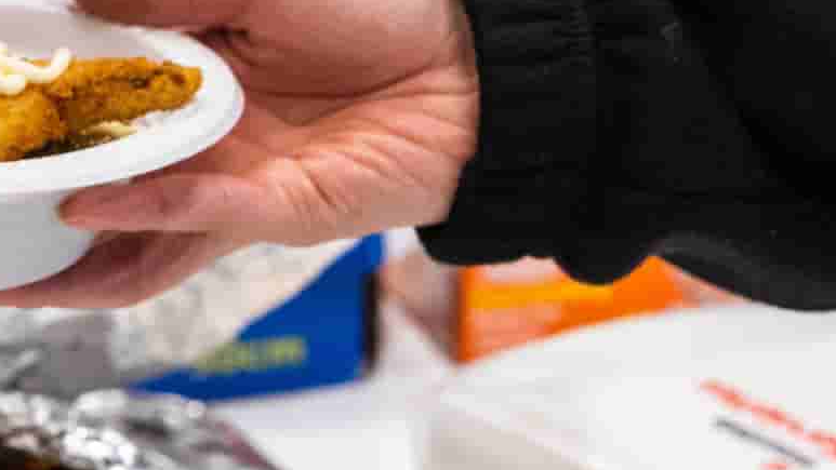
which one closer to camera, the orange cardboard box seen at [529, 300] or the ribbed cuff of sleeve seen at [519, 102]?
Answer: The ribbed cuff of sleeve.
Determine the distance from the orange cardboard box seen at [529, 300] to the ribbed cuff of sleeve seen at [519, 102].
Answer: 8.9 inches.
